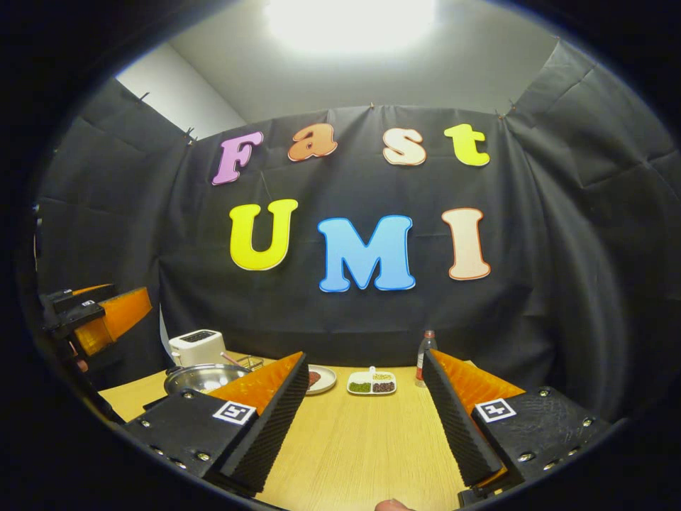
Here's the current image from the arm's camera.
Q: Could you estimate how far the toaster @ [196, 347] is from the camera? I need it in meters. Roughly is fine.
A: 0.61 m
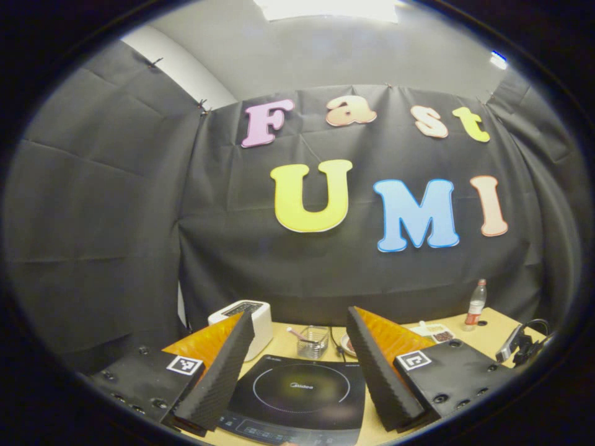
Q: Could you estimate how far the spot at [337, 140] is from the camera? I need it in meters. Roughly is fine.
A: 0.84 m
